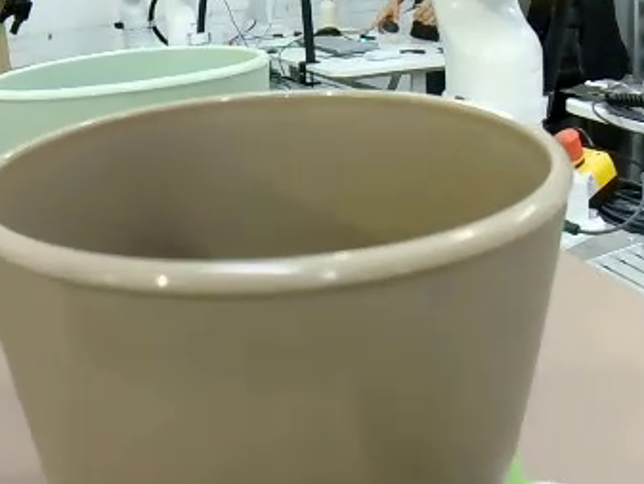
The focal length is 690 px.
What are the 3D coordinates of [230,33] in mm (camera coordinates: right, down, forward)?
(-372, -880, 2819)

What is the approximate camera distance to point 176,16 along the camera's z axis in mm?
1711

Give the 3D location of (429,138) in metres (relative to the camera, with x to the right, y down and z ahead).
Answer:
(0.018, -0.017, 0.115)

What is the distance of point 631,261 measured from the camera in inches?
30.35

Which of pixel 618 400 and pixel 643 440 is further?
pixel 618 400

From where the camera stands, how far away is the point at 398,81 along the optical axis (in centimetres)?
200.1

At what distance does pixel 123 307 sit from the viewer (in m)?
0.060

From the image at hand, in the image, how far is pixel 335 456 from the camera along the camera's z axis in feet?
0.225

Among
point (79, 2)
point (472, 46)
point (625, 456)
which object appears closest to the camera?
point (625, 456)

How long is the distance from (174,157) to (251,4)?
290.7 centimetres

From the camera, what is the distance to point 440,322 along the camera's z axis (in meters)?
0.065

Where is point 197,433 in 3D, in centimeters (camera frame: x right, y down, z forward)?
(-1.2, 1.9, 6.6)

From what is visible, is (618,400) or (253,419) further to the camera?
(618,400)

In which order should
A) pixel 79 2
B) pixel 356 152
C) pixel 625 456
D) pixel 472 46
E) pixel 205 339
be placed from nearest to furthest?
1. pixel 205 339
2. pixel 356 152
3. pixel 625 456
4. pixel 472 46
5. pixel 79 2

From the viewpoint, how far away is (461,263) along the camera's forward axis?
6.4 centimetres

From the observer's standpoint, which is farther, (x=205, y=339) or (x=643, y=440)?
(x=643, y=440)

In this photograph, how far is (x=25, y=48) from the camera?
291.3 cm

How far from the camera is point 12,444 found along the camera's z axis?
0.279 m

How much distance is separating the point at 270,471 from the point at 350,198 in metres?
0.068

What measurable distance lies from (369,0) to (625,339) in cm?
307.1

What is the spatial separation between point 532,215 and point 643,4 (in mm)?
3301

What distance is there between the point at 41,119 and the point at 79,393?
0.112 meters
